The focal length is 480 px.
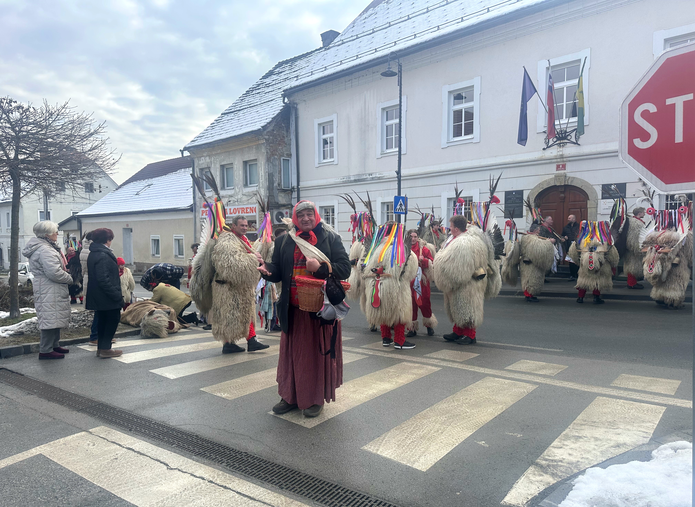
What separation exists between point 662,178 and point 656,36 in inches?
497

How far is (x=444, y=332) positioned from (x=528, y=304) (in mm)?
3699

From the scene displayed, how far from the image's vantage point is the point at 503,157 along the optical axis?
14938 mm

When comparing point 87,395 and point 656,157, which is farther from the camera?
point 87,395

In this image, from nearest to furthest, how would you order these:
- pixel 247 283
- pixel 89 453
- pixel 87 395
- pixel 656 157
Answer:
pixel 656 157
pixel 89 453
pixel 87 395
pixel 247 283

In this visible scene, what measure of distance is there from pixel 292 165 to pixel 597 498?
2072cm

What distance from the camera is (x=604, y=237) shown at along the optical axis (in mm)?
10453

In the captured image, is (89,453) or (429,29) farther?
(429,29)

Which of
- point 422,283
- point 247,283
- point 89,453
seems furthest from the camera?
point 422,283

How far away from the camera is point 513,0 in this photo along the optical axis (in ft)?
48.8

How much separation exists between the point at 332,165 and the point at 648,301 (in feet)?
43.4

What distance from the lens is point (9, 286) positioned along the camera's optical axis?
30.1 ft

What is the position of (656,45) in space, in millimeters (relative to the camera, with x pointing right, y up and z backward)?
(7755, 5210, -11961)

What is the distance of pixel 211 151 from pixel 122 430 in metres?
22.0

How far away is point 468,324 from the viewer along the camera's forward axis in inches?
274

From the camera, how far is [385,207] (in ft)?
61.2

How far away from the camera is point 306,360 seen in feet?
13.7

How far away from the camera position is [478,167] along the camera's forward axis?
1548 cm

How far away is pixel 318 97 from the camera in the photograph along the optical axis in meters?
20.8

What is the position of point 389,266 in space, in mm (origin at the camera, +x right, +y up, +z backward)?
(587, -183, -6617)

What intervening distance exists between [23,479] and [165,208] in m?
25.4

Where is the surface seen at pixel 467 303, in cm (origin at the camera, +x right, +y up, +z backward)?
(173, -73, -687)
